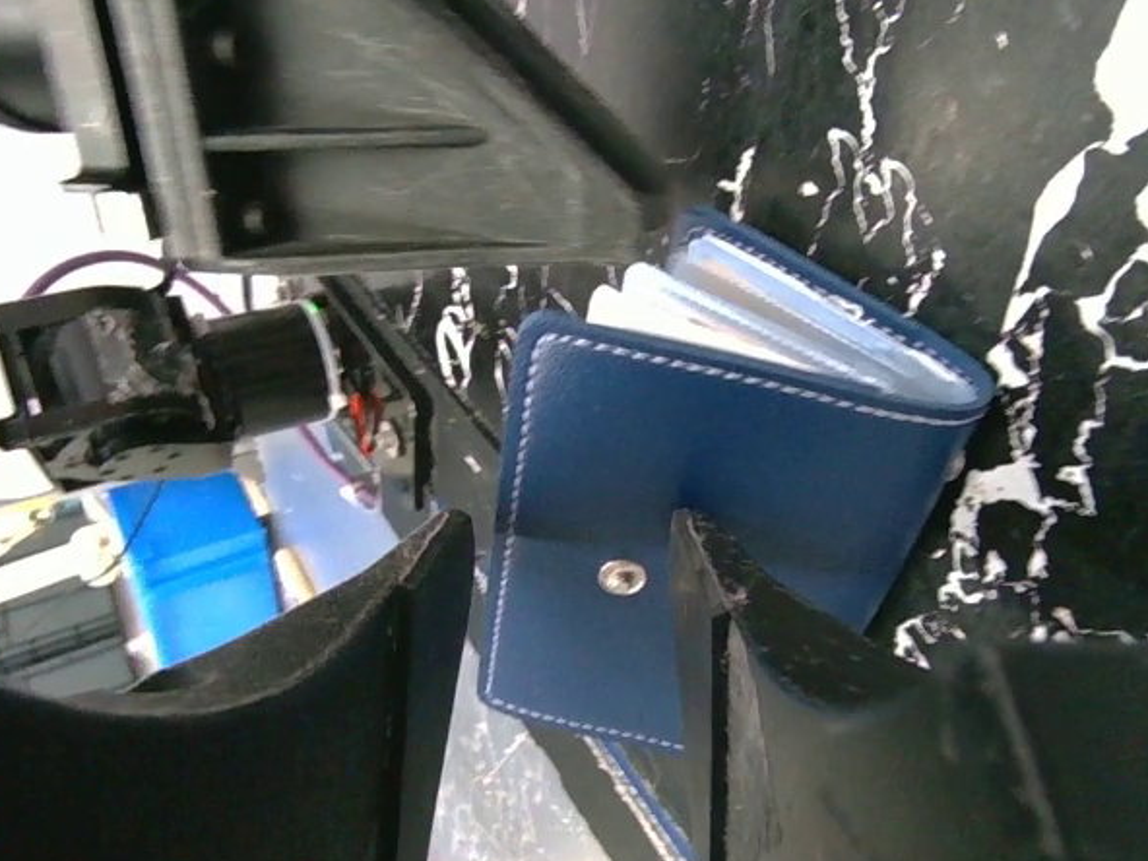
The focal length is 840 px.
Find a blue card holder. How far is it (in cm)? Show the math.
Pixel: (662, 427)
Edge pixels: (508, 402), (876, 610)
Size in the image = √((876 - 508)² + (610 - 402)²) = 423 px
Actual size ≈ 8.2 cm
Depth = focal length × actual size / size in the image = 840 × 8.2 / 423 = 16.3 cm
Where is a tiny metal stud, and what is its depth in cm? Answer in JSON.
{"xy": [623, 574], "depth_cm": 16.8}
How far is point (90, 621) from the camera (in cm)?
255.6
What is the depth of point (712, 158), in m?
0.18
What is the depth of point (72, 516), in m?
1.32
